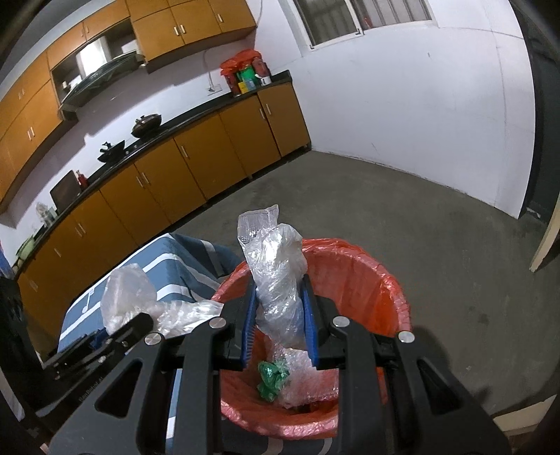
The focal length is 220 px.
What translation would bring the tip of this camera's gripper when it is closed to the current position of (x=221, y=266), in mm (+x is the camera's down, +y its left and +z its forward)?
(105, 211, 617)

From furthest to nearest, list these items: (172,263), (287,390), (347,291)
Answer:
(172,263) > (347,291) > (287,390)

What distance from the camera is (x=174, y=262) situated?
458mm

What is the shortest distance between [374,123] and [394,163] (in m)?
0.315

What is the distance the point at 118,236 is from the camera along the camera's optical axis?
1.472m

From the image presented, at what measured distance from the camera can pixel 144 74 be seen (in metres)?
1.427

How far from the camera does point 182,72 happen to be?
5.297 feet

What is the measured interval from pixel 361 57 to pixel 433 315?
1.445 meters

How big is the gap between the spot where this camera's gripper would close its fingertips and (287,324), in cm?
3.6

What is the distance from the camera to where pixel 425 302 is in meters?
0.614

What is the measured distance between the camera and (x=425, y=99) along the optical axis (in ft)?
2.714

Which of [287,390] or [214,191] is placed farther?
[214,191]

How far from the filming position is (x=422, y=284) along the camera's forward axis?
670 mm

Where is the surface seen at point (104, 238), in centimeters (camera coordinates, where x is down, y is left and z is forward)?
(9.2, 150.9, 140.3)

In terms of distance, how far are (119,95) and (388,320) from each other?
252.9 cm

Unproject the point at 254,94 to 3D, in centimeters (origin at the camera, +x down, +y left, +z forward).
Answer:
(-115.8, 21.8, 161.2)

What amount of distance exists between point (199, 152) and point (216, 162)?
173 millimetres

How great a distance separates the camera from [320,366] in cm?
6.3

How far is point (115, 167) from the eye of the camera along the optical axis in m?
1.274

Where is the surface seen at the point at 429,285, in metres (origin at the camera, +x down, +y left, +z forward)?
(0.220, -0.568, 0.656)

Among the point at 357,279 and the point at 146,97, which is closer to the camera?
the point at 357,279

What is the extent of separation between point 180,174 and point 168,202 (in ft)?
0.854

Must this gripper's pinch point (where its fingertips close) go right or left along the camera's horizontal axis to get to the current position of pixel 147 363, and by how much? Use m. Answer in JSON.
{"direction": "left", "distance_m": 0.043}

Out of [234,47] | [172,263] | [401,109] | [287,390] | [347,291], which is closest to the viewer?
[287,390]

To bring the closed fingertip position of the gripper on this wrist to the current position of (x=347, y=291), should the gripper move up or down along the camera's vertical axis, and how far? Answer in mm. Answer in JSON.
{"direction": "down", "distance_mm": 72}

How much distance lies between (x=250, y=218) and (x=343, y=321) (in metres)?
0.070

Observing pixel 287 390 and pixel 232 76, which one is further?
pixel 232 76
